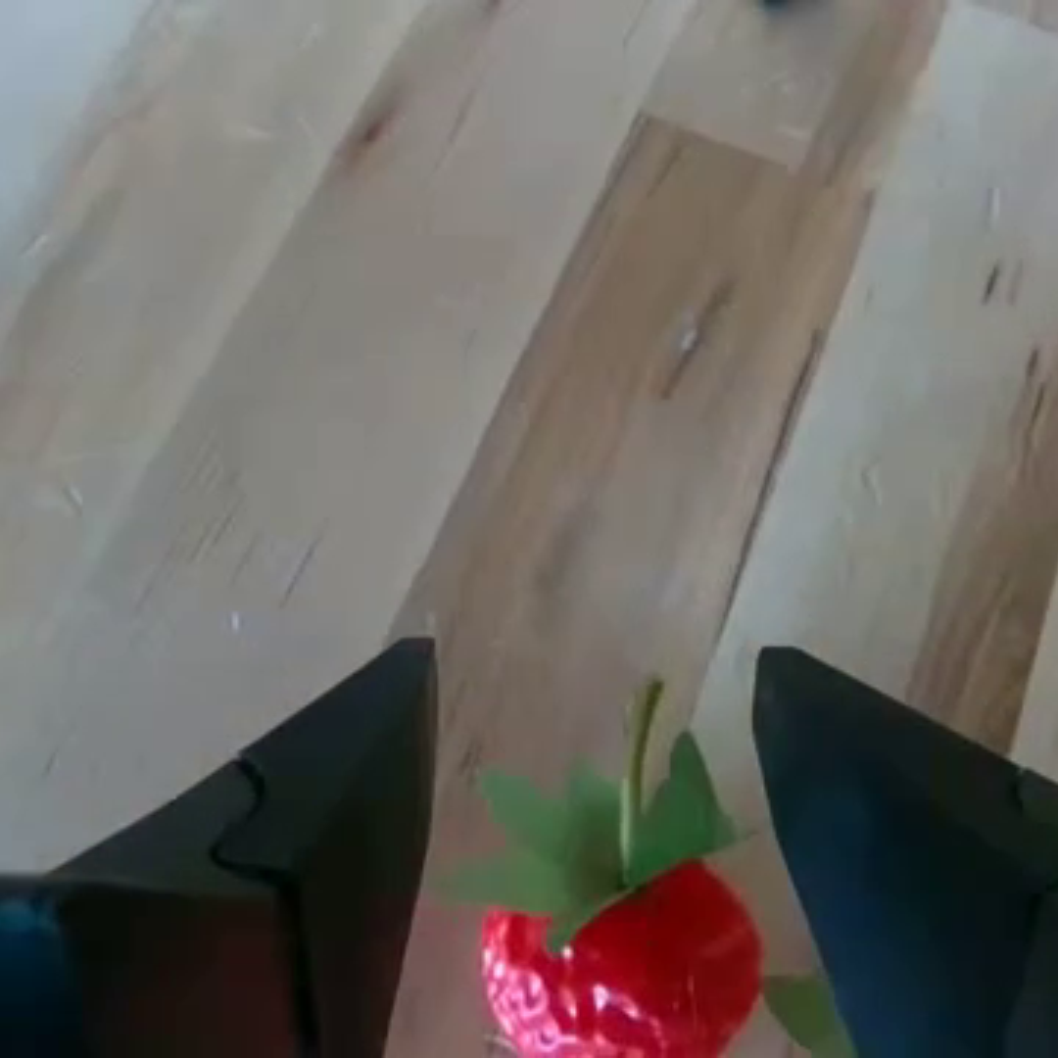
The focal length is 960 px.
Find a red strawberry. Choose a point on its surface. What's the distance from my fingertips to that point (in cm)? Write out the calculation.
Where the fingertips would meet: pixel (600, 701), depth ≈ 11.0 cm
Red strawberry: pixel (645, 988), depth ≈ 10.3 cm
Ahead = object depth - fingertip depth = 10.3 - 11.0 = -0.7 cm
Right of the fingertips ≈ 0.4 cm
Down from the fingertips ≈ 3.0 cm
Straight-line distance = √(ahead² + right² + down²) = √((-0.7)² + 0.4² + 3.0²) = 3.1 cm
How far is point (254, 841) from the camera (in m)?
0.06
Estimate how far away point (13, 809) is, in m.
0.13
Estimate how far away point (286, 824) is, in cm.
6.5
